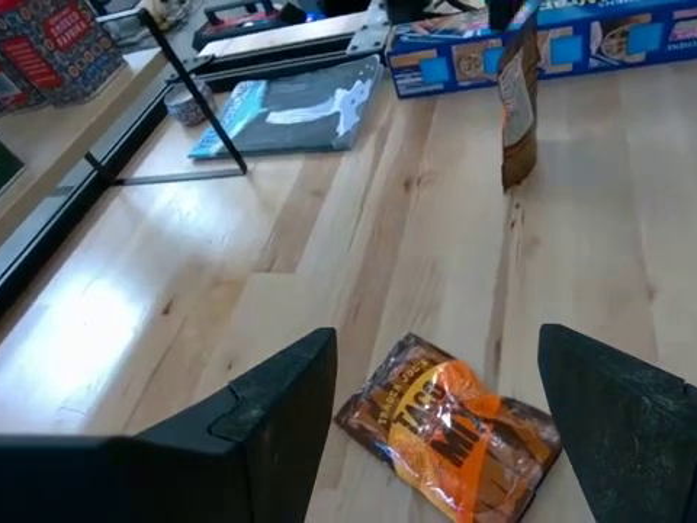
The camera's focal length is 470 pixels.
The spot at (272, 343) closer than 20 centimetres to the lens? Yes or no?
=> no
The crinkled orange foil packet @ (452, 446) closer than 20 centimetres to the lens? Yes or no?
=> no
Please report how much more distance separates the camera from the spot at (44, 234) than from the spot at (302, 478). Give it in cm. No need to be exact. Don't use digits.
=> forty-six centimetres
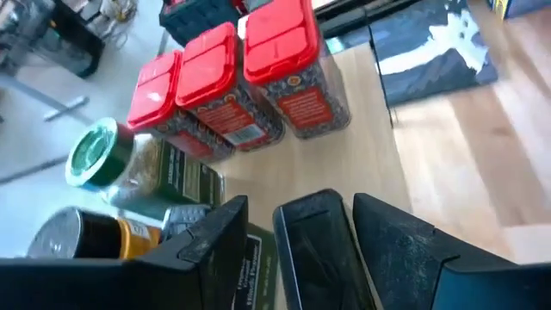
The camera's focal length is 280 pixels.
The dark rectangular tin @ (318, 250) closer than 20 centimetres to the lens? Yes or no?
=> yes
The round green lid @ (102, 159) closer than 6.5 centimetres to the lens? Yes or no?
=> no
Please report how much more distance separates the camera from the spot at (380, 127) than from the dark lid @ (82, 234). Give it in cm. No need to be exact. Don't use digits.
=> seven centimetres
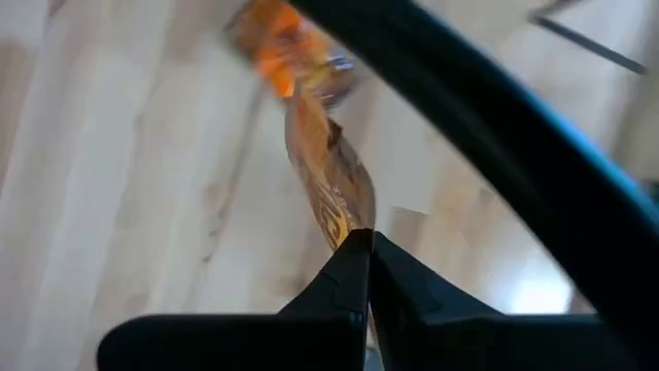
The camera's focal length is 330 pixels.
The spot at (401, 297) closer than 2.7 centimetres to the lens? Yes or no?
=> no
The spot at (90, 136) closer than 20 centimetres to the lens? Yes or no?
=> no
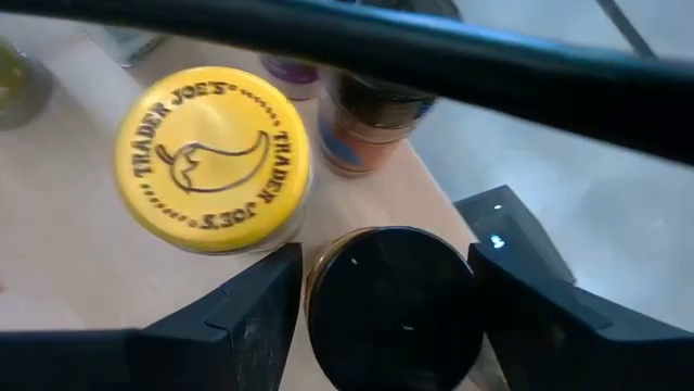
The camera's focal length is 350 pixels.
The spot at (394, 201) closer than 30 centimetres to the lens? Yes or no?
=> yes
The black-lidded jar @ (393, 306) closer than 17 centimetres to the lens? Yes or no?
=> yes
